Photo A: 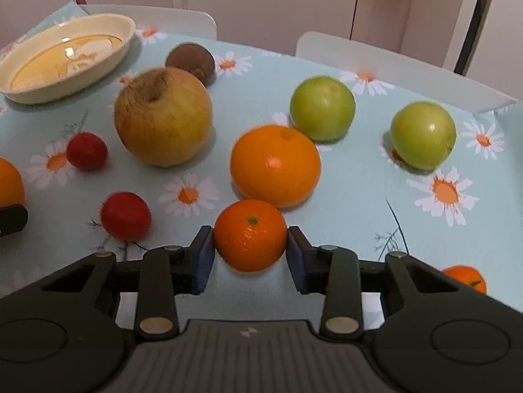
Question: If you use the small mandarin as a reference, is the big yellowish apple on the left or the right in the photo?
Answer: left

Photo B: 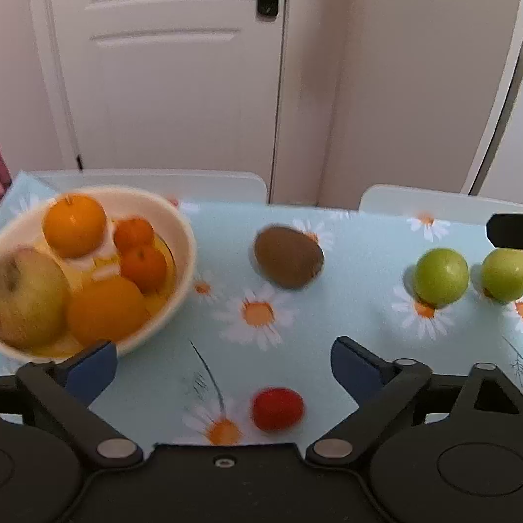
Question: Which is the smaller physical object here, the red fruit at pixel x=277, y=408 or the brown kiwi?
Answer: the red fruit

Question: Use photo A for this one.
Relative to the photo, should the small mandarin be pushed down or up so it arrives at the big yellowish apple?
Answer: up

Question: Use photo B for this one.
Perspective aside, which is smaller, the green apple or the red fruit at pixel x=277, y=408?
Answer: the red fruit

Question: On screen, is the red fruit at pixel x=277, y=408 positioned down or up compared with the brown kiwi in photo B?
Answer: down

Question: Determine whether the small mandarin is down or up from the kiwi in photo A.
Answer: down

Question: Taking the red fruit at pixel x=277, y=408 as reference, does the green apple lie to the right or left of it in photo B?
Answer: right

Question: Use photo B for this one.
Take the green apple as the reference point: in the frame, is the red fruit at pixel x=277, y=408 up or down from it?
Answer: down

